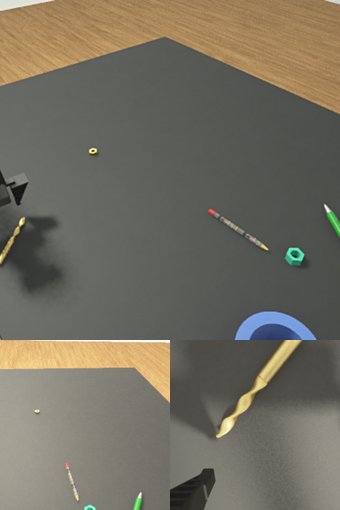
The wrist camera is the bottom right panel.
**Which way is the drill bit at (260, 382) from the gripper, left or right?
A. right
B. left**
B.

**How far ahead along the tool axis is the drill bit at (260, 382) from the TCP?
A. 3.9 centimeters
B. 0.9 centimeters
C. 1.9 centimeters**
C.

